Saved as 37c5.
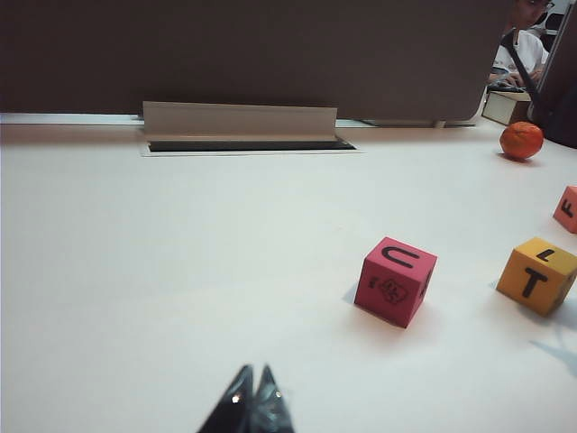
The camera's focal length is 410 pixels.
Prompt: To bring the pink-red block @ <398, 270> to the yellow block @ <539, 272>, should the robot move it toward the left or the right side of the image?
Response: right

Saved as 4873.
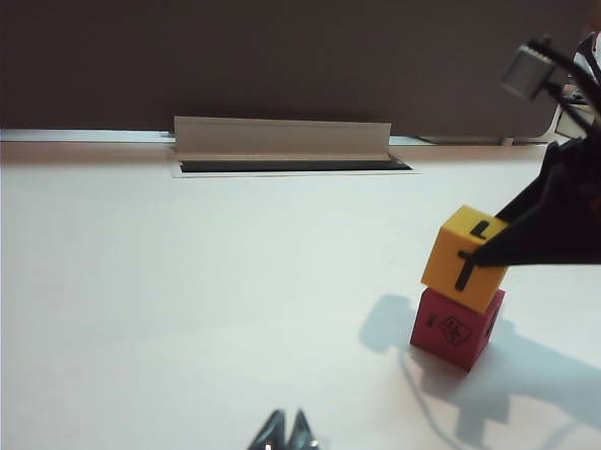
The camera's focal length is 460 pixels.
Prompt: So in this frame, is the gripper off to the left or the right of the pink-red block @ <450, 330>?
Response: left

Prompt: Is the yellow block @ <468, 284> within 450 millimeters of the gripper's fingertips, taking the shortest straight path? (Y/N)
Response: Y.

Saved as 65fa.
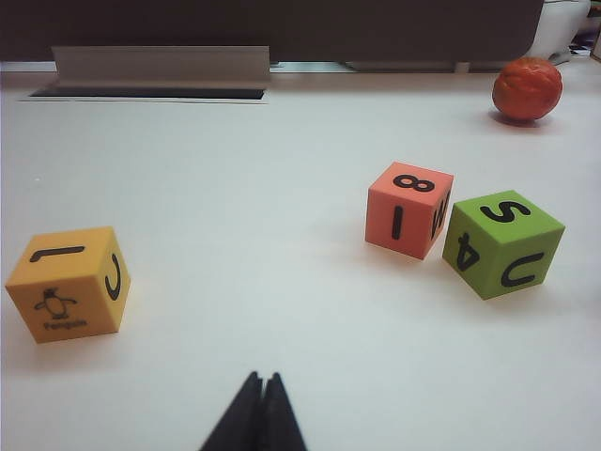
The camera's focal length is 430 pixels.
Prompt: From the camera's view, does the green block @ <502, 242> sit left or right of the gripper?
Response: right

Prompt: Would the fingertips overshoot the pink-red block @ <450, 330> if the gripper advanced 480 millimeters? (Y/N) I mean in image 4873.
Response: Y.

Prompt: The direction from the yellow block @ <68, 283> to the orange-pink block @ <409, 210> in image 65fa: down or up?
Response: up

